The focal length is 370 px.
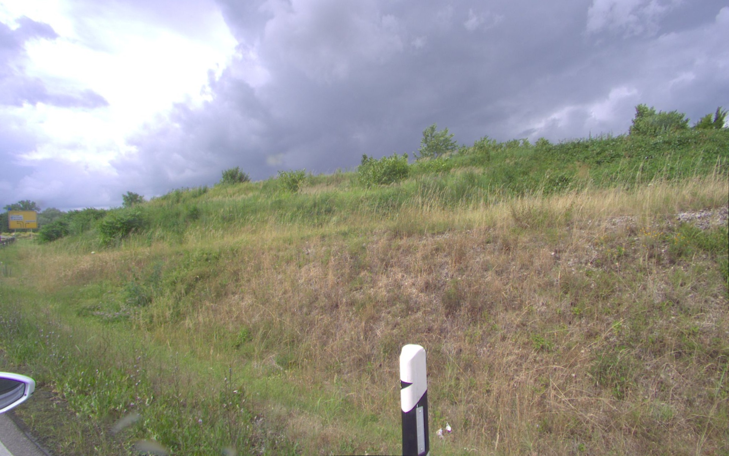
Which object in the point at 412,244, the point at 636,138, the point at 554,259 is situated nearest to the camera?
the point at 554,259

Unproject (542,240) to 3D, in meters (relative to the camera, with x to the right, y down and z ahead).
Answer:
(2.99, 0.08, 6.29)

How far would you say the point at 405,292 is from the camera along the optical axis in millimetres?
6285

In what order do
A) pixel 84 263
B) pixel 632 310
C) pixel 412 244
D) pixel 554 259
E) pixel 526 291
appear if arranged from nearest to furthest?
1. pixel 632 310
2. pixel 526 291
3. pixel 554 259
4. pixel 412 244
5. pixel 84 263

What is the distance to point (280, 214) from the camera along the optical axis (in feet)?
60.7

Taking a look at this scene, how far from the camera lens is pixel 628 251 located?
529 cm

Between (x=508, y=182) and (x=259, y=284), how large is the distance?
1041 cm

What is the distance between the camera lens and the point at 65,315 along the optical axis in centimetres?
736

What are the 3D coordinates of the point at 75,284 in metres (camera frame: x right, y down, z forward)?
(-8.56, 1.39, 11.02)

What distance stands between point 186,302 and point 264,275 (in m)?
1.87

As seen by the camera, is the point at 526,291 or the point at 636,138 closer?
the point at 526,291

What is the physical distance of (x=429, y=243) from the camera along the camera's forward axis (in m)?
7.18

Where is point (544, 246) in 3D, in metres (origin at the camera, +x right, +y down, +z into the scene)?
(2.96, 0.18, 6.15)

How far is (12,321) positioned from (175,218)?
17464 millimetres

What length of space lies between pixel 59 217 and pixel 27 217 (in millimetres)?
23085

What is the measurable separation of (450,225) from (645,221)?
10.9 ft

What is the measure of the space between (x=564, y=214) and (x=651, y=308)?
8.62 ft

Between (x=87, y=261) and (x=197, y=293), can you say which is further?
(x=87, y=261)

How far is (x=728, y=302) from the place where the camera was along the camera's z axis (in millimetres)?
4251

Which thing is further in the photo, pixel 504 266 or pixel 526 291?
pixel 504 266

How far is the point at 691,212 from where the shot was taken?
5.87 meters

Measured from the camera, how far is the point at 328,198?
58.0 ft

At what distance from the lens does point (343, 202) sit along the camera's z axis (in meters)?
17.5
